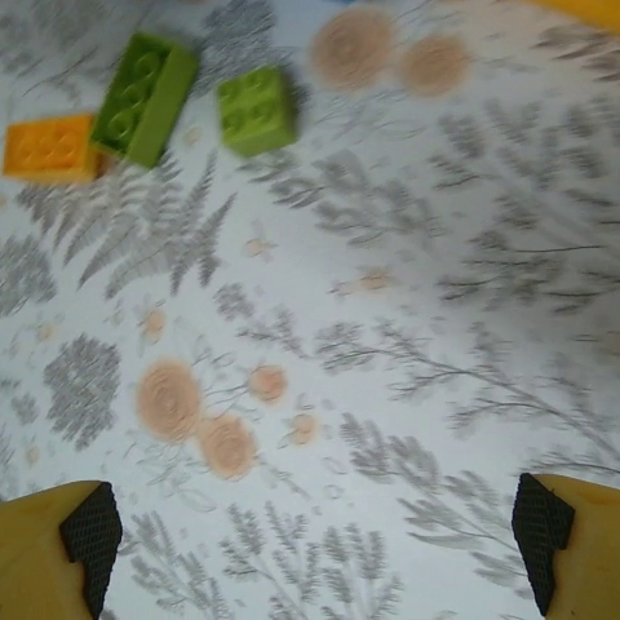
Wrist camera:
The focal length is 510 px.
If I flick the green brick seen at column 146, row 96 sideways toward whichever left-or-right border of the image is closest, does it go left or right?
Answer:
Left
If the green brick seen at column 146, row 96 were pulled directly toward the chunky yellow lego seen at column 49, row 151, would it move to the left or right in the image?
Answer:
Left
